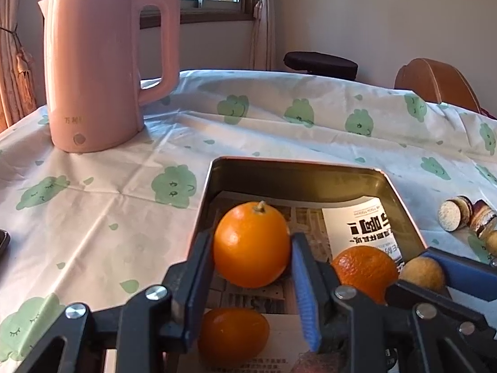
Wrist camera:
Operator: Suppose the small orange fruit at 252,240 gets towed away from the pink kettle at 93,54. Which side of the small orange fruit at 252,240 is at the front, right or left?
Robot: right
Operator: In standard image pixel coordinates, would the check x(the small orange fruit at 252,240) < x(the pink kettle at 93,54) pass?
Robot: no
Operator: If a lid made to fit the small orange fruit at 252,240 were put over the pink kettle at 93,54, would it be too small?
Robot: yes
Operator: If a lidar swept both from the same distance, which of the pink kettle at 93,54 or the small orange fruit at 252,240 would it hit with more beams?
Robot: the pink kettle
